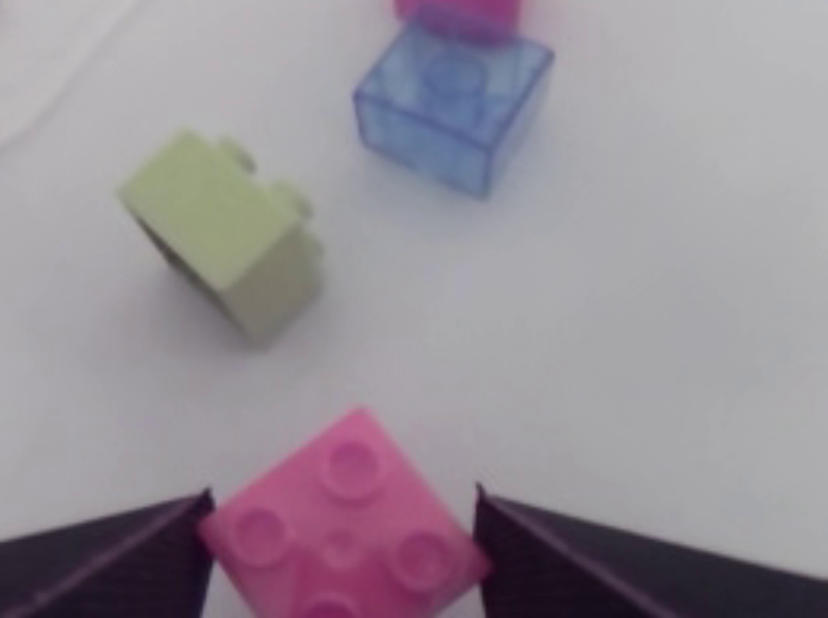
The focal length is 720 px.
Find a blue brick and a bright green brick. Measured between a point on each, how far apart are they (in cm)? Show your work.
Blue brick: pixel (452, 90), depth ≈ 13.8 cm
Bright green brick: pixel (226, 223), depth ≈ 12.1 cm
Difference in the image plane ≈ 5.1 cm
Depth difference = 13.8 - 12.1 = 1.7 cm
Distance = sqrt(difference in the image plane^2 + depth difference^2) = sqrt(5.1^2 + 1.7^2) = 5.4 cm
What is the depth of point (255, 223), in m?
0.12
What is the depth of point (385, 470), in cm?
9.9
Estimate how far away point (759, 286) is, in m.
0.14
